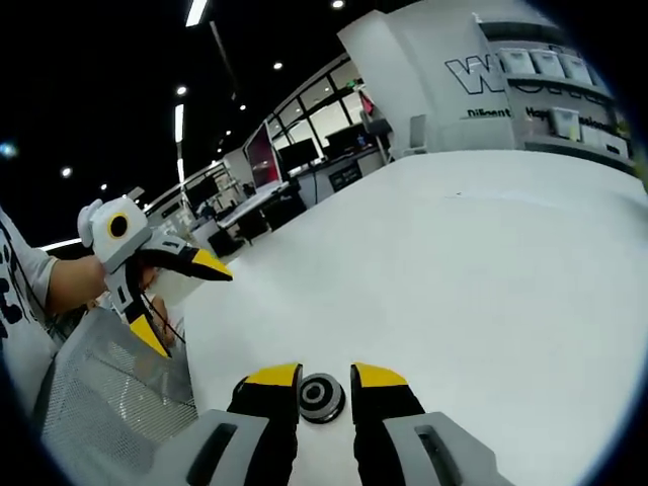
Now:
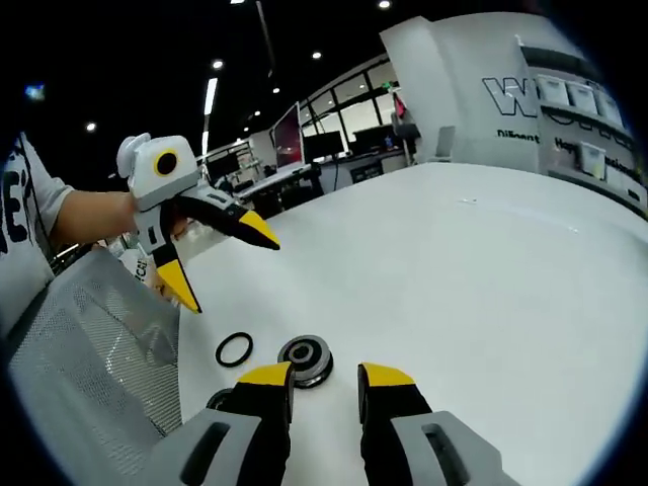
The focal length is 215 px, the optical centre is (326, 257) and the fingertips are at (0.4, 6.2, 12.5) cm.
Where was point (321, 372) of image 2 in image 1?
[334, 408]
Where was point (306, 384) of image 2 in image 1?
[322, 420]
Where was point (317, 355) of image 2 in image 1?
[329, 394]
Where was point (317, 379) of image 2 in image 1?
[330, 415]
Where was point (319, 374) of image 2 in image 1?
[332, 411]
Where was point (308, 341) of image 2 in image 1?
[319, 380]
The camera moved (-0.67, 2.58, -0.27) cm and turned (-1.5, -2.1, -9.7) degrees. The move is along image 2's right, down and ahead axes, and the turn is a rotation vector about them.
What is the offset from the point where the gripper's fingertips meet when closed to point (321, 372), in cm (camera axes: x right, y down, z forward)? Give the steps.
Match in image 1: (334, 408)
Lens distortion: too large to triangulate
Estimated depth ≈ 13.9 cm
Right of the camera ≈ -0.3 cm
Down from the camera ≈ 8.3 cm
Offset = (right, down, depth) − fingertips = (-0.3, 8.3, 13.9) − (0.4, 6.2, 12.5) = (-0.7, 2.1, 1.4) cm
Between the fingers? no
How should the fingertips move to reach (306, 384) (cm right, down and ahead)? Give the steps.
Match in image 1: (322, 420)
Lens distortion: too large to triangulate
Estimated depth ≈ 13.8 cm
Right of the camera ≈ -1.5 cm
Down from the camera ≈ 9.3 cm
Offset = (right, down, depth) − fingertips = (-1.5, 9.3, 13.8) − (0.4, 6.2, 12.5) = (-1.9, 3.1, 1.3) cm
Between the fingers? no
